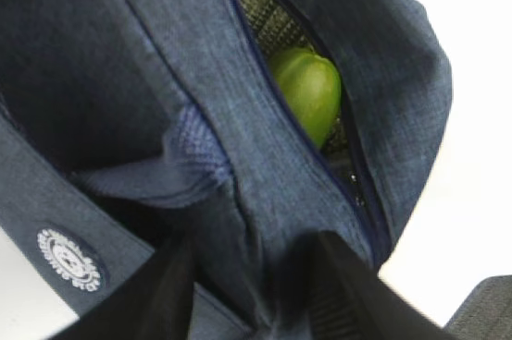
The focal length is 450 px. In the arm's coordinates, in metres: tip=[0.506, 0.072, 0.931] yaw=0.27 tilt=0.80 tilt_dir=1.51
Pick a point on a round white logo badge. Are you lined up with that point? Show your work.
Round white logo badge: at (61, 251)
Where the gripper would land if lowered vertically: (252, 252)
Error right in the picture ≈ -0.049 m
Error up in the picture ≈ 0.006 m
Picture right, in the arm's axes = (cos(yaw), sin(yaw)) = (cos(0.27), sin(0.27)) = (0.964, 0.267)
Picture up, in the arm's axes = (-sin(yaw), cos(yaw)) = (-0.267, 0.964)
Move = error right · picture right + error up · picture up = -0.049 · (0.964, 0.267) + 0.006 · (-0.267, 0.964) = (-0.049, -0.007) m
Target = tip + move = (0.506, 0.072) + (-0.049, -0.007) = (0.457, 0.065) m
Length of the move = √((-0.049)² + (-0.007)²) = 0.049 m
Lined up (within 0.02 m)? 0.049 ≥ 0.02, so no
